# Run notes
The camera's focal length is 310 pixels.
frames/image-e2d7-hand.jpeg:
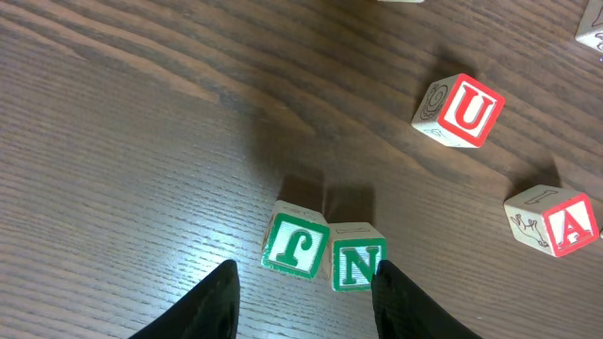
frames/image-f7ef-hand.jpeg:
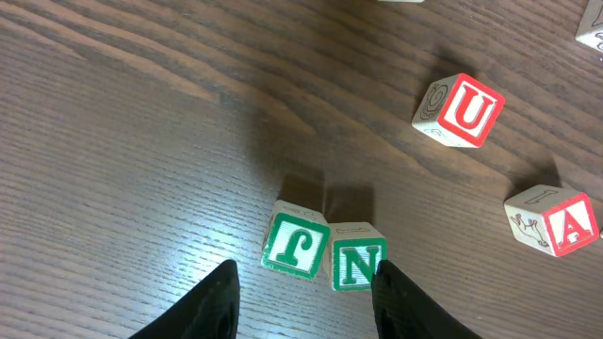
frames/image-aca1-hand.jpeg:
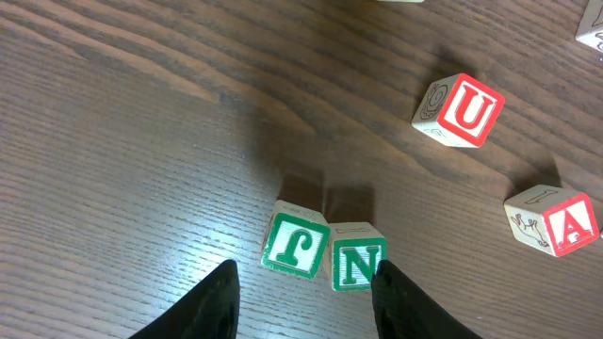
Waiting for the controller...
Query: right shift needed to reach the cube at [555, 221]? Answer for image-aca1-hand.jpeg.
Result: Yes.
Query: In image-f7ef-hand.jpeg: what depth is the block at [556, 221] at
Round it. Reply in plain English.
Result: Roughly 17 centimetres from the viewpoint.
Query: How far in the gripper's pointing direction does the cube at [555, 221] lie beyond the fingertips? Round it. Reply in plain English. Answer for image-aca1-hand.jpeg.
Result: 7 centimetres.
